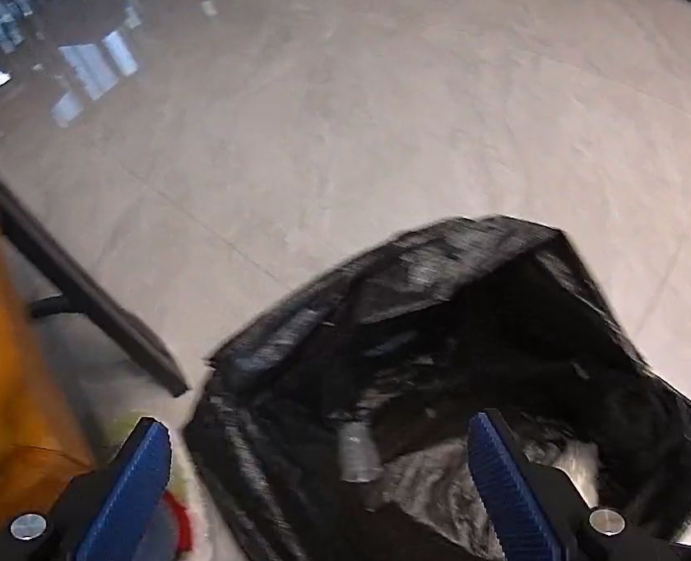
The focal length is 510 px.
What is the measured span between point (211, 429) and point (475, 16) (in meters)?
1.105

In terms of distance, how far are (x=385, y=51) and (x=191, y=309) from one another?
0.718 m

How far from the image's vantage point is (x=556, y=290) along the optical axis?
37.8 centimetres

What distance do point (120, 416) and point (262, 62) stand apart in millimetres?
904

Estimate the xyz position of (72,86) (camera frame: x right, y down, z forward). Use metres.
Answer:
(-0.937, -0.686, 1.489)

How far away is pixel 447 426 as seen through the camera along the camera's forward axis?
1.670 feet

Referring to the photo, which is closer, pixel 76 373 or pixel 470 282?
pixel 470 282

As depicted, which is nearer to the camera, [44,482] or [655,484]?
[44,482]

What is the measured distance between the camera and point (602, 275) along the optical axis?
0.627 meters

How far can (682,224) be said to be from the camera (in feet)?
2.088

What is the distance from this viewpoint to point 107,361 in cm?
74.9

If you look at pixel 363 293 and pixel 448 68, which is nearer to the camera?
pixel 363 293

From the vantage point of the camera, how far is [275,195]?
0.859 m

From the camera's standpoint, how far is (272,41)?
1.230 meters

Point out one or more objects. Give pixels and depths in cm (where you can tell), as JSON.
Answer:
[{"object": "small clear cup", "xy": [359, 452]}, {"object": "black trash bag", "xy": [450, 439], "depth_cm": 51.1}, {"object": "pale plastic wad", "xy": [572, 464]}]

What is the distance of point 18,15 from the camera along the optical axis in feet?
9.218

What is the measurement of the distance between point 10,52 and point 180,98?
206.2 cm

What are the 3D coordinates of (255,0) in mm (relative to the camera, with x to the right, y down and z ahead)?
(-282, -921, 1463)
